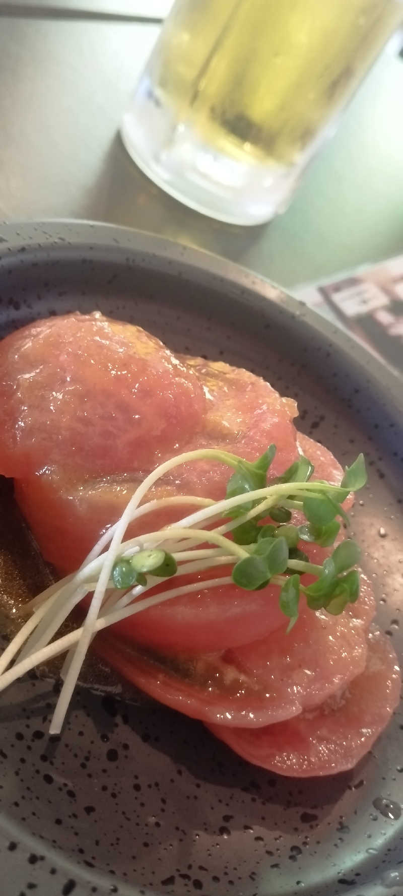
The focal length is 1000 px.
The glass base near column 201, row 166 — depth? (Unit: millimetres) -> 375
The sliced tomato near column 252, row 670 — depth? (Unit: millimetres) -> 248
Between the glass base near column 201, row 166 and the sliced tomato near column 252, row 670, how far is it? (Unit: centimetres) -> 20.6
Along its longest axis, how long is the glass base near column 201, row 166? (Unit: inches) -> 2.8
